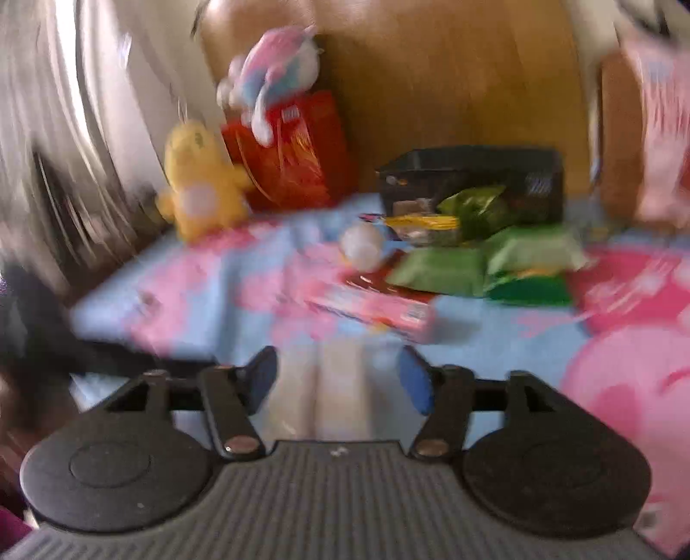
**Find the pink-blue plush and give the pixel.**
[280, 69]

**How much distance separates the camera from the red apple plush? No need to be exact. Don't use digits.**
not in view

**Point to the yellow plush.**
[199, 194]

